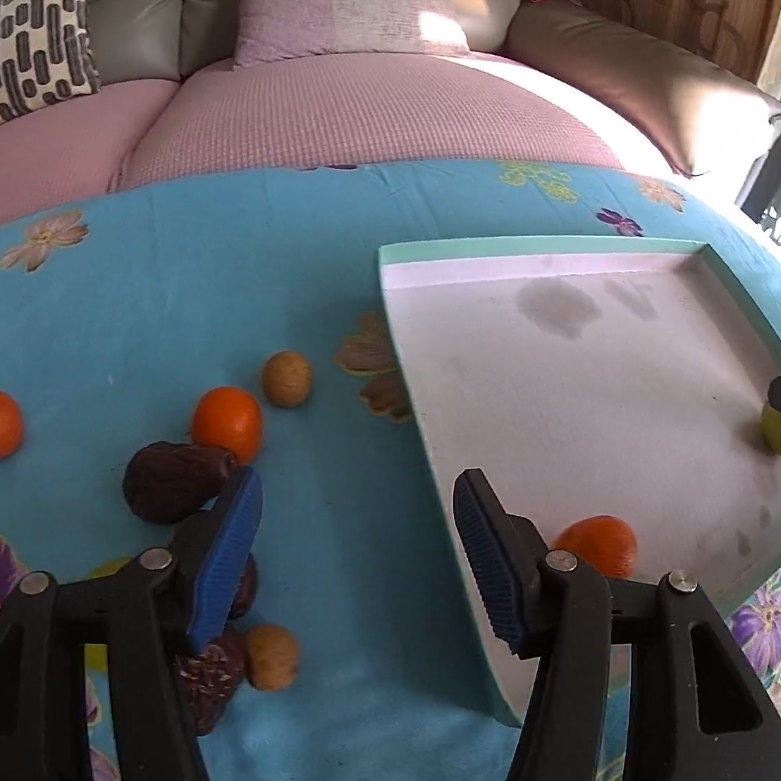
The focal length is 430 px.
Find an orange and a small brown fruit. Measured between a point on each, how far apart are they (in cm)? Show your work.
Orange: at (226, 416), depth ≈ 17.1 cm
Small brown fruit: at (273, 648), depth ≈ 12.4 cm
Gap in the image plane ≈ 8.0 cm
Depth gap = 17.1 − 12.4 = 4.7 cm
Total distance = √(gap in the image plane² + depth gap²) = √(8.0² + 4.7²) = 9.3 cm
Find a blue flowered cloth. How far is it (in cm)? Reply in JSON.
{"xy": [105, 311], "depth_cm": 24.0}
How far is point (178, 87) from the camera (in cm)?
71.0
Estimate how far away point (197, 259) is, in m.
0.27
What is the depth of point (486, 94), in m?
0.47
